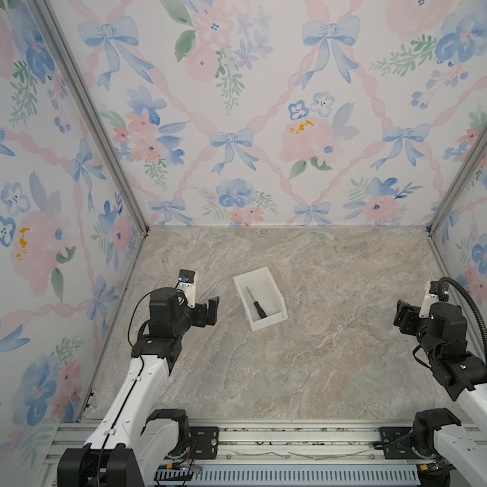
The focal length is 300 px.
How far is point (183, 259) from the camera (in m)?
1.13
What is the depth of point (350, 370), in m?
0.87
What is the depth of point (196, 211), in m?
1.21
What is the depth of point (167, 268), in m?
1.10
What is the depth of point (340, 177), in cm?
108.7
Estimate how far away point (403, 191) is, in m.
1.13
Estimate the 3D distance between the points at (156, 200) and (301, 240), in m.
0.58
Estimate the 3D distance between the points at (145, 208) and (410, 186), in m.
1.01
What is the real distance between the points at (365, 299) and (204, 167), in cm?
71.4
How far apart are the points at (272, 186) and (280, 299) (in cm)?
43.0
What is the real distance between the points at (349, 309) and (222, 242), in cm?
53.7
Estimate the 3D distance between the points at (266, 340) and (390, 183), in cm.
71.2
